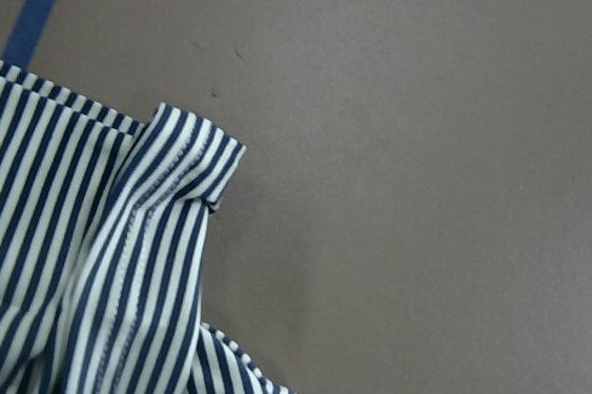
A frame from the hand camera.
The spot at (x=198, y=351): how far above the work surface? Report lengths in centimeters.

about 1.6 centimetres

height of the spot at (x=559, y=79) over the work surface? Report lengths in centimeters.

about 0.0 centimetres

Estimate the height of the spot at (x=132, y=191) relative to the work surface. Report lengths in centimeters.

about 1.7 centimetres

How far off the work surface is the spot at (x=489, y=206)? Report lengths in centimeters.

about 0.0 centimetres

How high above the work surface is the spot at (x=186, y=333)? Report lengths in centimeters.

about 1.9 centimetres

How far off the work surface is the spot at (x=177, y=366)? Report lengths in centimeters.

about 2.0 centimetres

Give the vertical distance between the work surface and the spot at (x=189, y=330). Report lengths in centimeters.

about 1.9 centimetres

